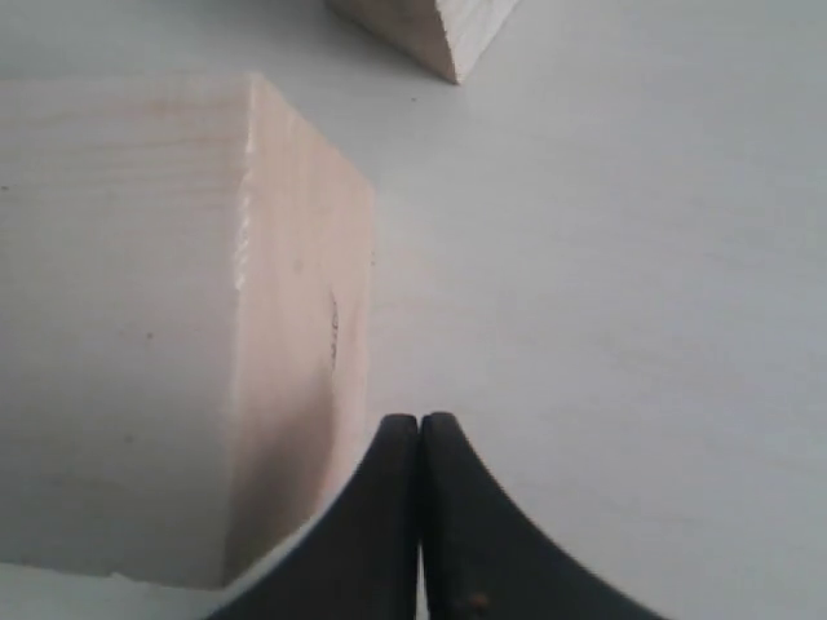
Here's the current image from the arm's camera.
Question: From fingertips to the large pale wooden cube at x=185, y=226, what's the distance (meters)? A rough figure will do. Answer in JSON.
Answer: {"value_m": 0.06}

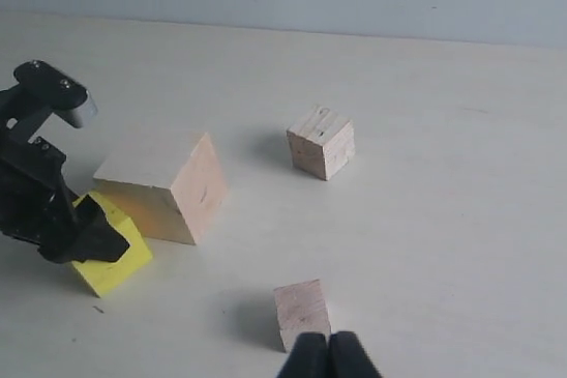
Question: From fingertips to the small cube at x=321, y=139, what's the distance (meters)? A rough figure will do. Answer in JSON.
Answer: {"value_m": 0.40}

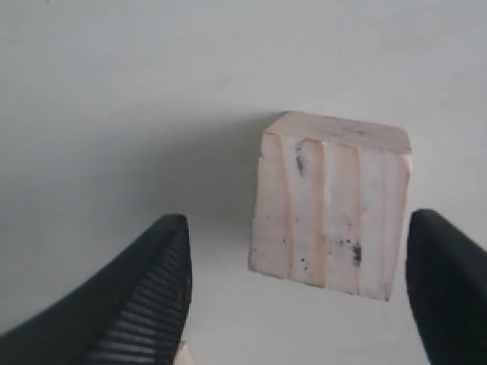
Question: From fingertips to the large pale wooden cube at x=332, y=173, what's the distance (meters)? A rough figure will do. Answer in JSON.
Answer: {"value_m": 0.04}

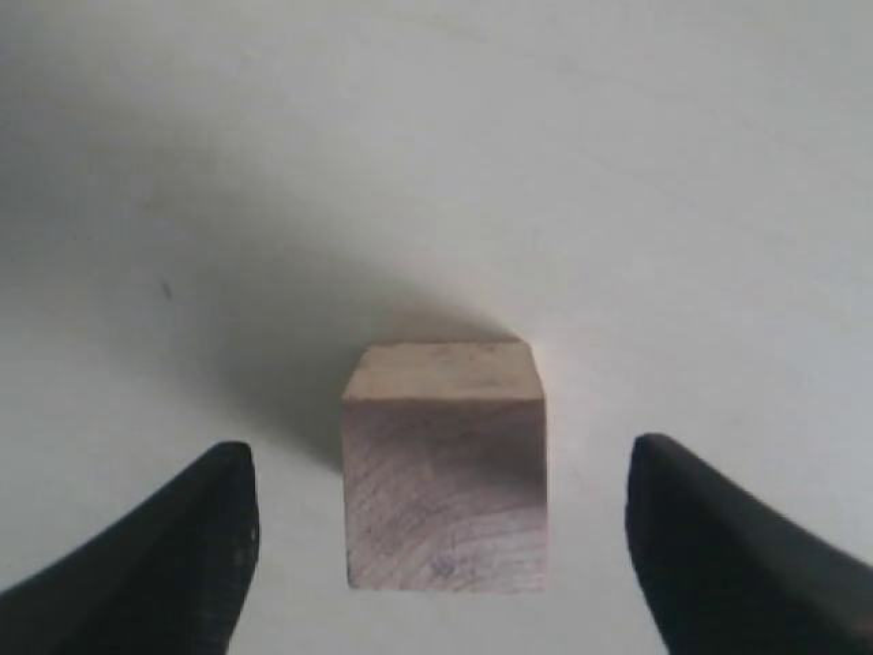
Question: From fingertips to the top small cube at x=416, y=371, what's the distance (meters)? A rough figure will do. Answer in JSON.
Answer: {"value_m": 0.03}

